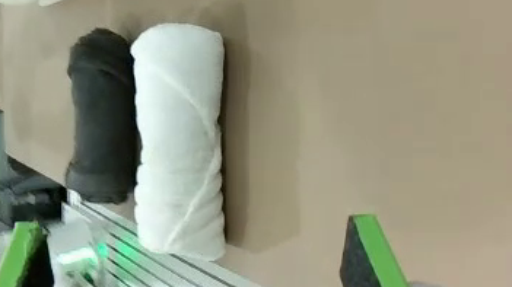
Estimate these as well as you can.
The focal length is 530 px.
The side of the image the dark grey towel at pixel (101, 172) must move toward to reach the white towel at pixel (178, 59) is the right.
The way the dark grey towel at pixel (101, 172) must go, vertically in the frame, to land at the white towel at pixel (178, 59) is up.
